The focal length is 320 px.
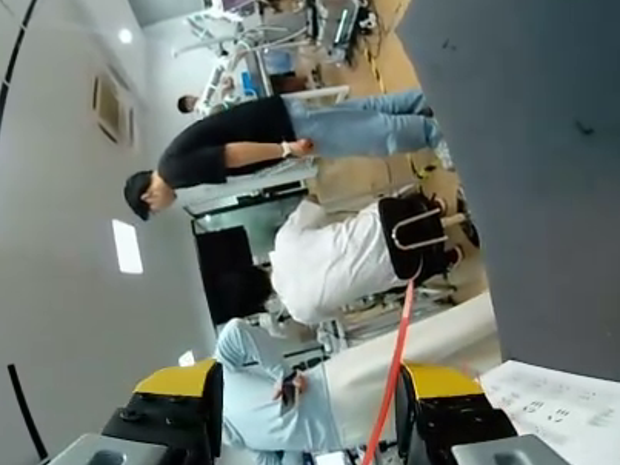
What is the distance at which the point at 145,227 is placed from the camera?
3889 mm

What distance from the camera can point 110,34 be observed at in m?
3.072

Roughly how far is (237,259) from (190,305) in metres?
3.374

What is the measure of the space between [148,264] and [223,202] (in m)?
2.157

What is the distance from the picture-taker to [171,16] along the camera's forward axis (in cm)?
437.1

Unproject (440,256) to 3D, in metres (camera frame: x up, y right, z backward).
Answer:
(-0.099, 0.532, -1.245)

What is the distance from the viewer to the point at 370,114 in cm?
130.8

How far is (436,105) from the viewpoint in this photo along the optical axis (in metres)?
0.373

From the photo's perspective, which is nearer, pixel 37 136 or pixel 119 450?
pixel 119 450

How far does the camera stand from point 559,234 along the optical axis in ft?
0.748

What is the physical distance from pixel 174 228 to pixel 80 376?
348.0cm

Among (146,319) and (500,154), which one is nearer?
(500,154)

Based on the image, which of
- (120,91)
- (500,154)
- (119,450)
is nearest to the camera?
(119,450)

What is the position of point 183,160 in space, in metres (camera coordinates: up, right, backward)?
(0.278, -0.493, -1.179)

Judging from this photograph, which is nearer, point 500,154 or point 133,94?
point 500,154

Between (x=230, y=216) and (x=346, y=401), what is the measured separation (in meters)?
5.105

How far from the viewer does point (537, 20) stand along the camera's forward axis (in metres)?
0.175

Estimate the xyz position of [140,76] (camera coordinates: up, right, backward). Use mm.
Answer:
(2428, -2652, -4152)

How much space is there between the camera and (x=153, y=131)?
14.080 feet

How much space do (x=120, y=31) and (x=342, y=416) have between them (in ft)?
16.660

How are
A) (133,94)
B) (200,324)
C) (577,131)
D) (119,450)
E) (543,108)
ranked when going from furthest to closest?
1. (200,324)
2. (133,94)
3. (543,108)
4. (577,131)
5. (119,450)

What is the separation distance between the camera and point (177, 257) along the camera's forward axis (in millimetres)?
4954

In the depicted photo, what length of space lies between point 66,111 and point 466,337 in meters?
3.318
